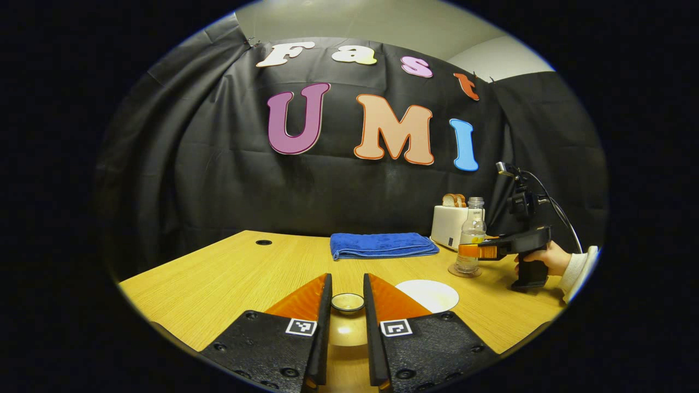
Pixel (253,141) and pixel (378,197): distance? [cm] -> I'd say 55 centimetres.
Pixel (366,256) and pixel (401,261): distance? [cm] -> I'd say 9 centimetres.
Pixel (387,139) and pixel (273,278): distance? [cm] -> I'd say 63 centimetres.
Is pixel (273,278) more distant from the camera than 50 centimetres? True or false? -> False
